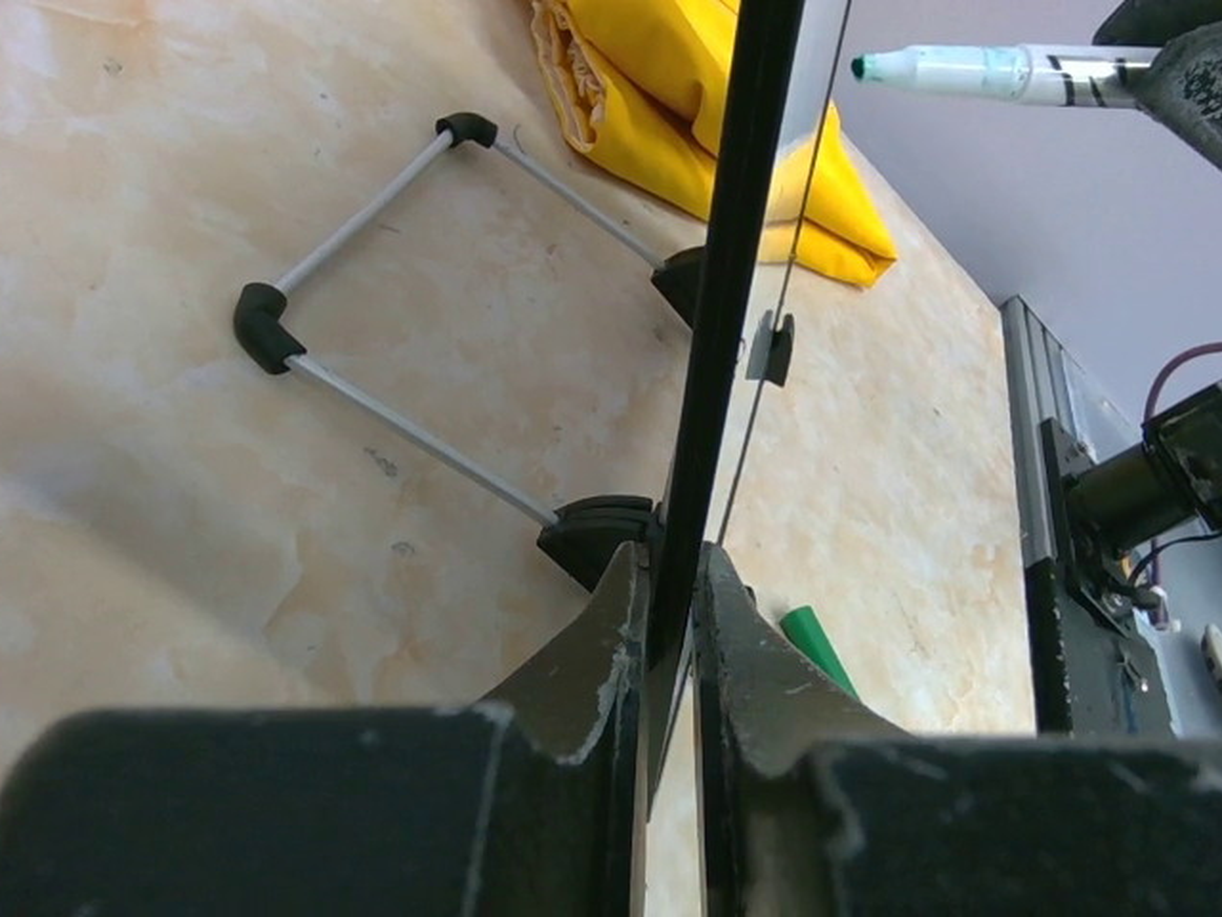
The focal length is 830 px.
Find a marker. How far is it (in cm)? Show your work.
Pixel: (1032, 75)
Edges: (852, 70), (1134, 77)
Span in the image = √((1134 - 852)² + (77 - 70)²) = 282 px
True span ≈ 5.1 cm
Depth = focal length × true span / span in the image = 830 × 5.1 / 282 = 15.0 cm
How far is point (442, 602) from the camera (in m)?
0.213
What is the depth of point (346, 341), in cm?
23.4
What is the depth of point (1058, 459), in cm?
59.9
